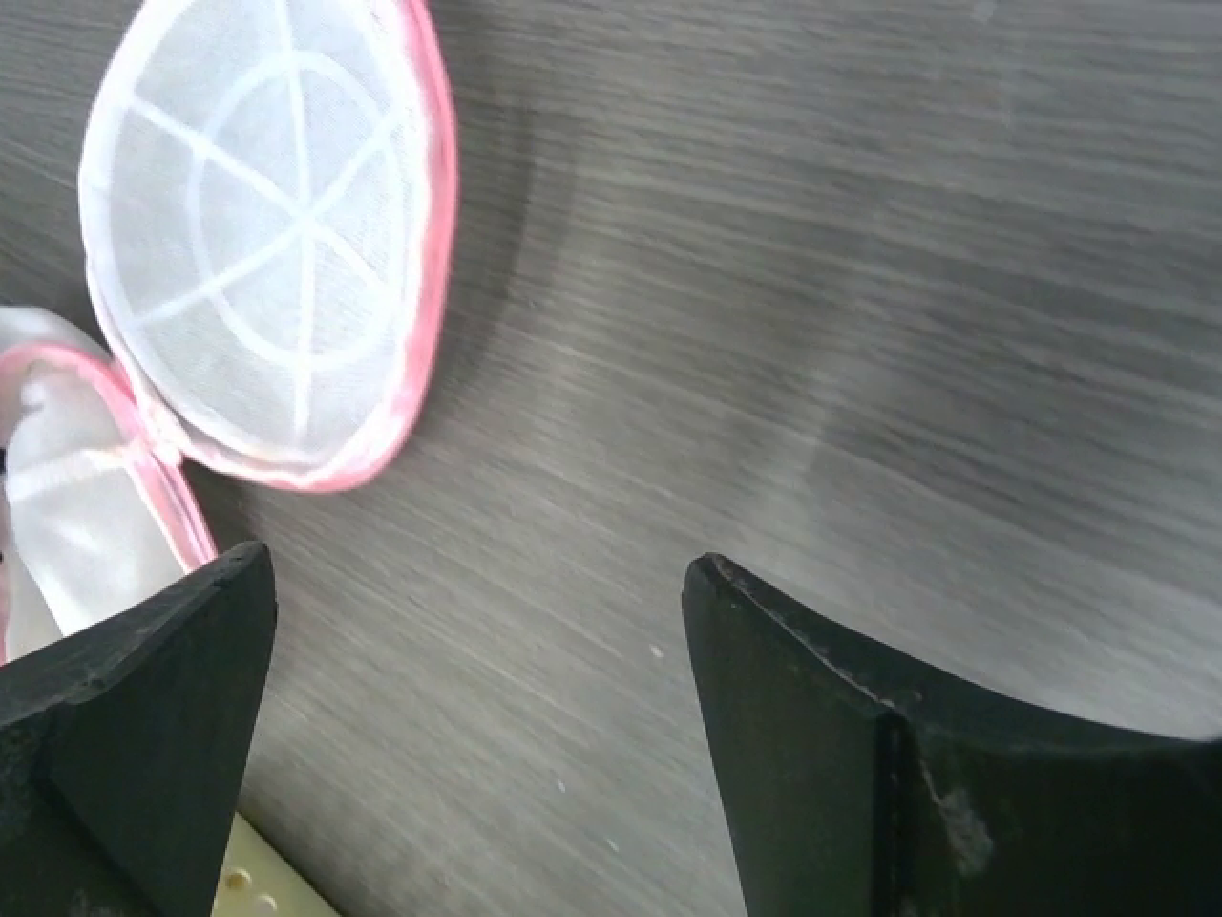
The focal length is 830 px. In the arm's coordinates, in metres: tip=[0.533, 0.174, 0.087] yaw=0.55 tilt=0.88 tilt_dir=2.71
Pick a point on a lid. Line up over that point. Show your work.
Lid: at (264, 176)
Going straight down, the gripper lands at: (638, 499)
Error right in the picture: about -0.117 m
Error up in the picture: about 0.086 m
Picture right, in the arm's axes = (cos(yaw), sin(yaw)) = (cos(0.55), sin(0.55)) = (0.853, 0.523)
Picture up, in the arm's axes = (-sin(yaw), cos(yaw)) = (-0.523, 0.853)
Move = error right * picture right + error up * picture up = -0.117 * (0.853, 0.523) + 0.086 * (-0.523, 0.853) = (-0.145, 0.012) m
New position = tip + move = (0.533, 0.174) + (-0.145, 0.012) = (0.388, 0.186) m
Distance to move = sqrt((-0.145)^2 + 0.012^2) = 0.145 m
Lined up before the move (within 0.02 m)? 0.145 >= 0.02, so no
